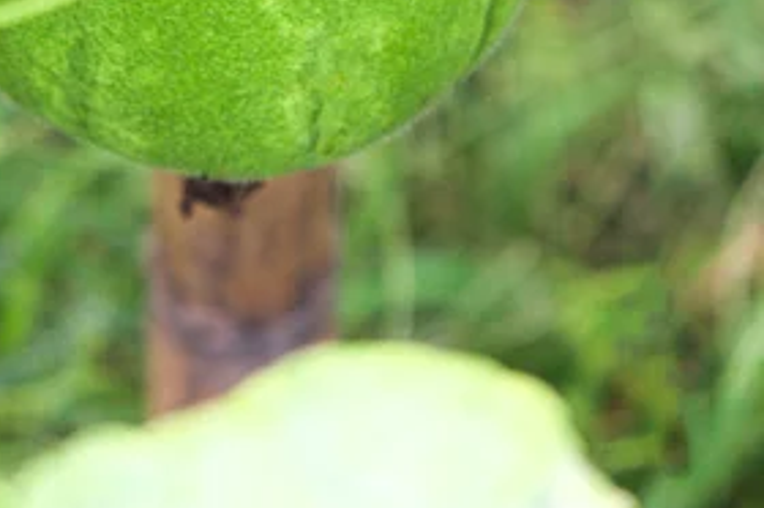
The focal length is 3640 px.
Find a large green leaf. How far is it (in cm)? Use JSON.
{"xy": [336, 457], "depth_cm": 61.8}
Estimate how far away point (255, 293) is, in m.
1.075
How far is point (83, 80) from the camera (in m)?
0.858
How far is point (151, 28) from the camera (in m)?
0.846
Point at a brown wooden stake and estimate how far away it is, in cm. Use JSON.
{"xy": [279, 225], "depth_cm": 105.5}
